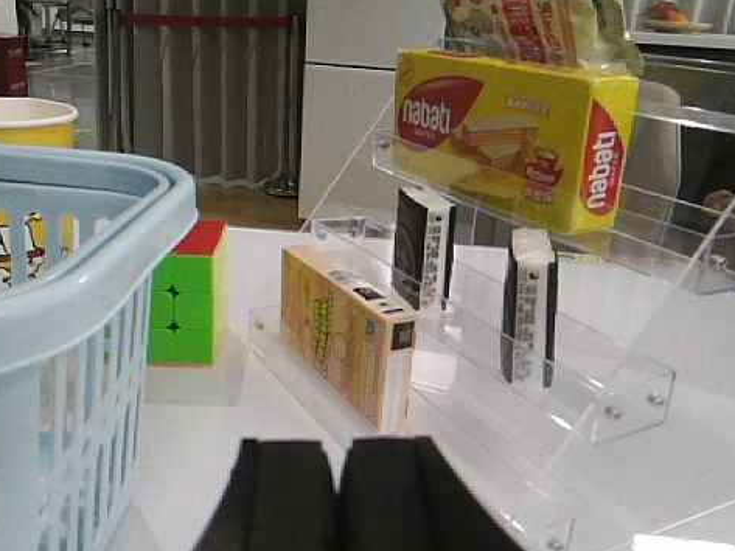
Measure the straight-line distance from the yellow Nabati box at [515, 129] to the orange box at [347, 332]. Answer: 0.170 metres
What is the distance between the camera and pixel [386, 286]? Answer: 0.535 metres
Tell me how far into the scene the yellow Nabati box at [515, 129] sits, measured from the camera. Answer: 0.486 metres
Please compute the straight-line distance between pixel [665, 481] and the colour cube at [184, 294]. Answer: 0.347 metres
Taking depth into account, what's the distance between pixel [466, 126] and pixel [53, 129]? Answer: 0.293 metres
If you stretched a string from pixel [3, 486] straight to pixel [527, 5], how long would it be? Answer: 0.403 metres
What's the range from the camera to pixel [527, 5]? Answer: 0.488 metres
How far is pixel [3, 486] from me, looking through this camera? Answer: 0.247 metres
